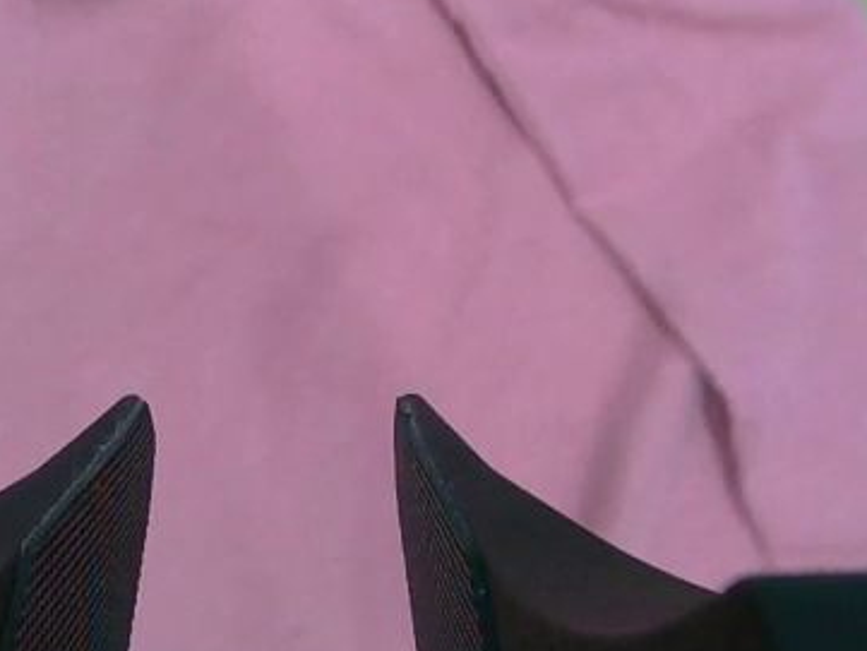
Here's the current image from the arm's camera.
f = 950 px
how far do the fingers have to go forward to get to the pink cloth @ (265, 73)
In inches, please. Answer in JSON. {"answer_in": 5.0}
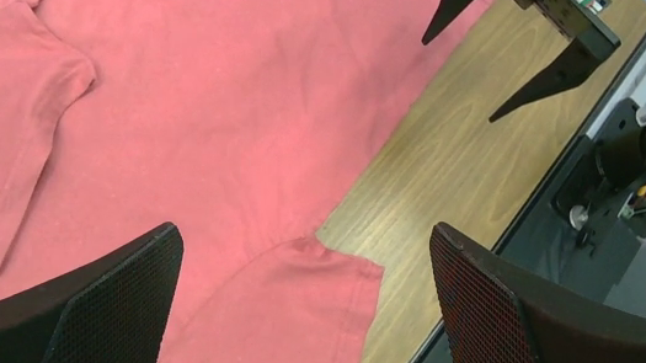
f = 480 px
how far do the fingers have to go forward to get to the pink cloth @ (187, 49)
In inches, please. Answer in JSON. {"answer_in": 11.2}
